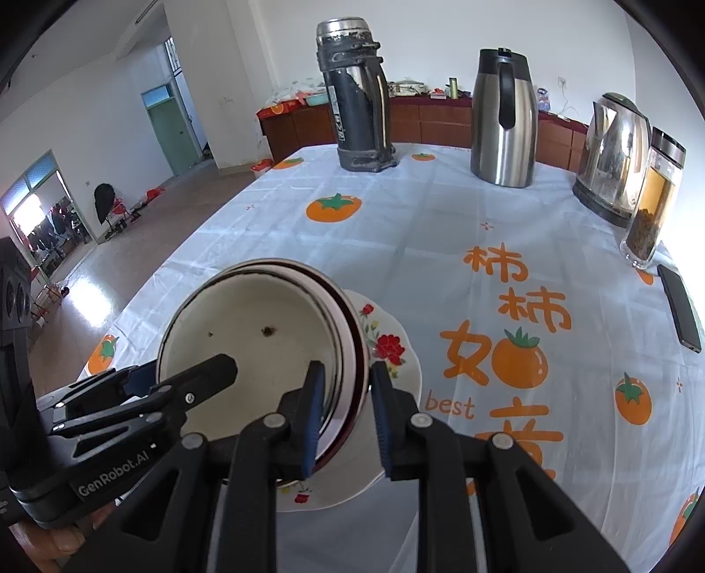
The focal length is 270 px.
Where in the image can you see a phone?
[679, 304]

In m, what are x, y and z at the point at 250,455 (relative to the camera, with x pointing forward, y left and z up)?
(0.060, 0.025, -0.040)

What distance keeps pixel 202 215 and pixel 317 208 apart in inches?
109.27

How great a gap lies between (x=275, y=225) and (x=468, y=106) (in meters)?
1.948

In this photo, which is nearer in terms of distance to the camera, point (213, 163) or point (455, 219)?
point (455, 219)

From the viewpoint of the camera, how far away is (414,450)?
0.224 feet

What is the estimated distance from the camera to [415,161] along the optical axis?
50.4 cm

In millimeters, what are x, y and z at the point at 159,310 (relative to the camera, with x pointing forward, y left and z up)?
(327, 270, -13)

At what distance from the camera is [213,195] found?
9.639 ft

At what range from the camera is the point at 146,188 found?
3.884 meters

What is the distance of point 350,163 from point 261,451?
54.0 centimetres

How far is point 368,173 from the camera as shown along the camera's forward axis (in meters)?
0.490

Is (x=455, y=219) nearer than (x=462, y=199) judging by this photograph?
Yes

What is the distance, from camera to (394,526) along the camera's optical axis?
0.433ft

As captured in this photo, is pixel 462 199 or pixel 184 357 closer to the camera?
pixel 184 357

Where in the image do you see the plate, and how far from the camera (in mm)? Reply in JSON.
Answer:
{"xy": [397, 353], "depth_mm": 181}

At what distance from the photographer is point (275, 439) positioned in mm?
69

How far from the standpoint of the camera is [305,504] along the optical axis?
121 mm

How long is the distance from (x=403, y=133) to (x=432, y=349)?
2.157 metres
